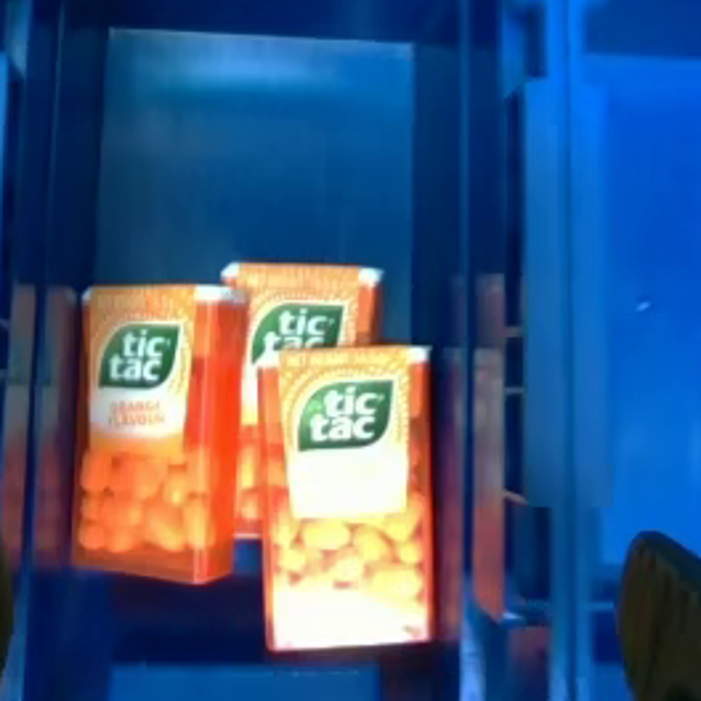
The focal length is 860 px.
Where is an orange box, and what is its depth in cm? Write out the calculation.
Pixel: (165, 330)
Opposite edges: (153, 575), (165, 289)
Size in the image = √((165 − 153)² + (575 − 289)²) = 286 px
True size ≈ 5.8 cm
Depth = focal length × true size ÷ size in the image = 860 × 5.8 ÷ 286 = 17.4 cm
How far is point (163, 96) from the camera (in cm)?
21.8
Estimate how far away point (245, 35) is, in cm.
22.2
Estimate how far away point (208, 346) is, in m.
0.176
